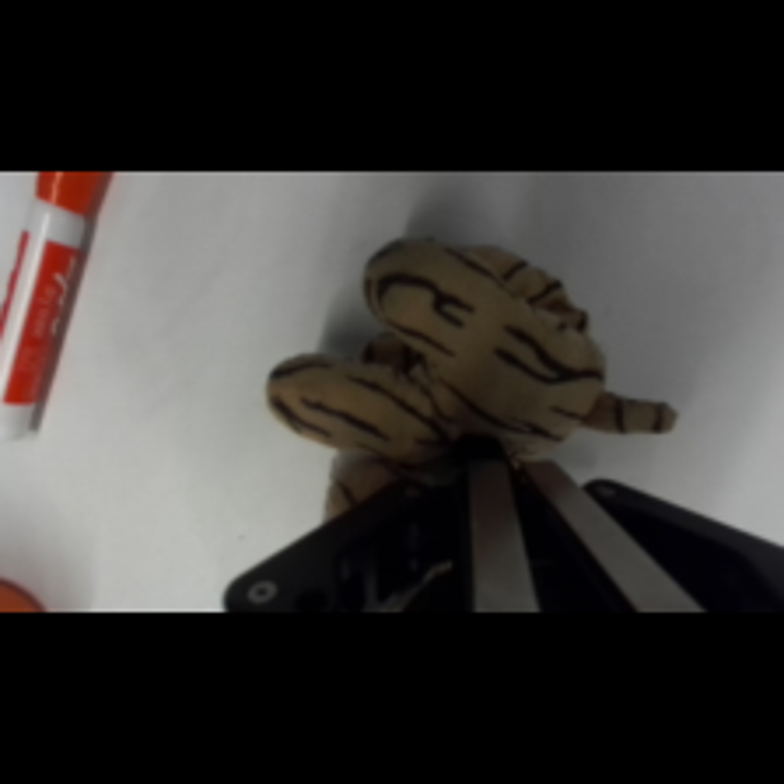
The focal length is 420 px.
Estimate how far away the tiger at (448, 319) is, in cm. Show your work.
Actual span ≈ 5.9 cm
Edge pixels: (428, 240), (479, 437)
Span in the image = sqrt((479 - 428)^2 + (437 - 240)^2) = 203 px
Depth = focal length * actual span / span in the image = 420 * 5.9 / 203 = 12.2 cm
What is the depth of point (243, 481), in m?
0.180
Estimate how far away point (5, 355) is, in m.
0.155
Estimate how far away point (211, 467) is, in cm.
17.9
